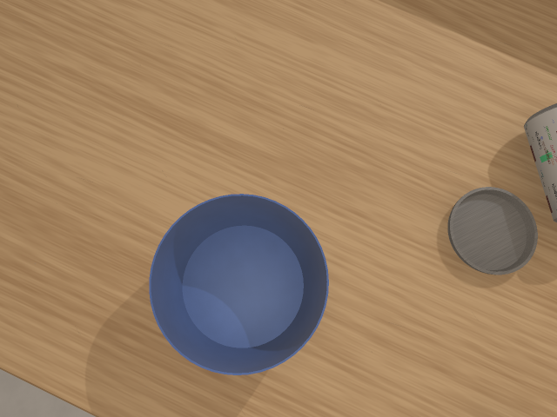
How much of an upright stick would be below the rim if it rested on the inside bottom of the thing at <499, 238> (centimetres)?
1.0cm.
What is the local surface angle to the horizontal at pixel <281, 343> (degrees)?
77 deg.
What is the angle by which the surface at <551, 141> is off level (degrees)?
67 deg.
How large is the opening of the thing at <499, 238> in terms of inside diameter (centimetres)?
8.3cm.
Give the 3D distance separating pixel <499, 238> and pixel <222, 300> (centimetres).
28.4cm.
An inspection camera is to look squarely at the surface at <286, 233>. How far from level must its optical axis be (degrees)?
14 deg.
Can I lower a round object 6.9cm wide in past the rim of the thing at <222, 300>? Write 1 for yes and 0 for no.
1
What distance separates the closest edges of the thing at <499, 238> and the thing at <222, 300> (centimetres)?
14.3cm.
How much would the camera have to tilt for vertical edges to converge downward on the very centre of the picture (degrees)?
13 deg.
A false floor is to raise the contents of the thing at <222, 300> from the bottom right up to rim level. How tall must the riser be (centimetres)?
7.7cm.
